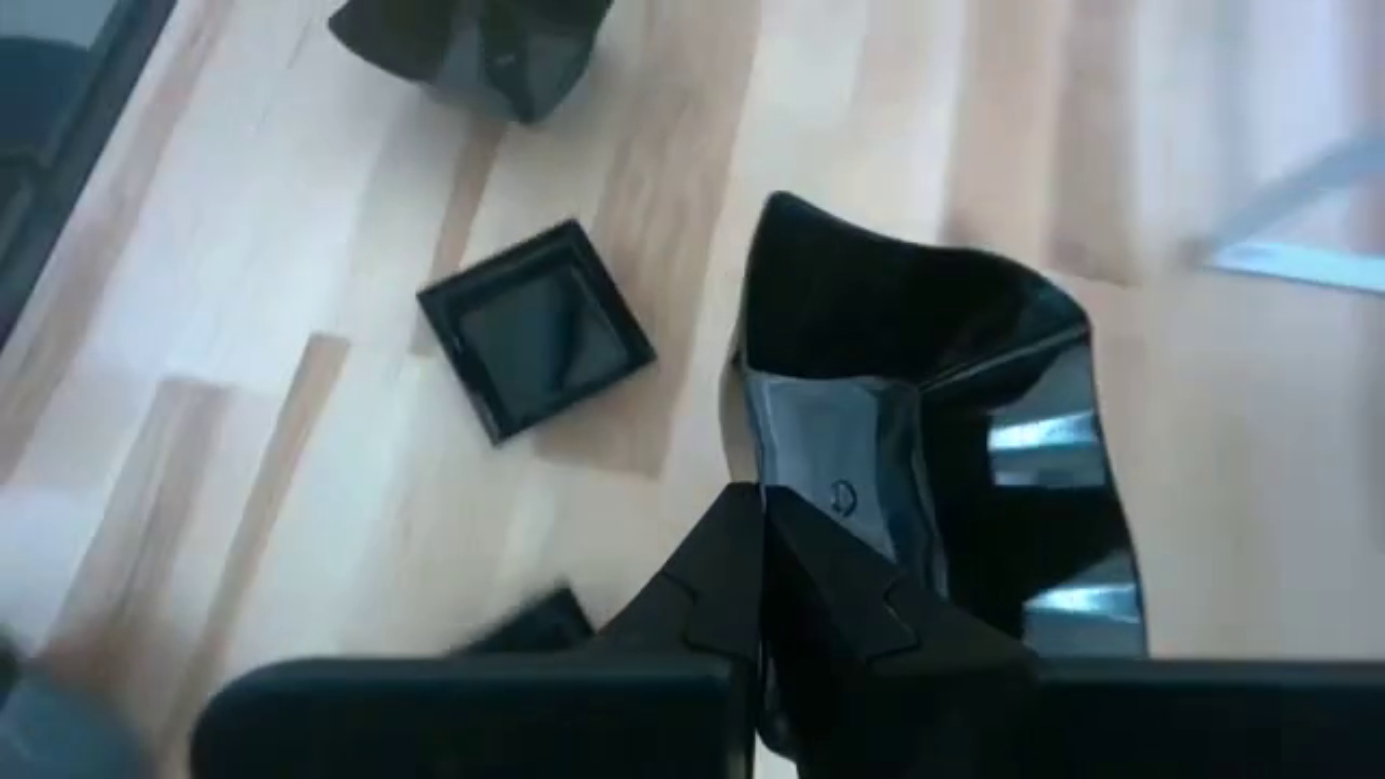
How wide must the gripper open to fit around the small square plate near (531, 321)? 6.1 cm
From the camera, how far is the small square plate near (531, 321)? 25.3 cm
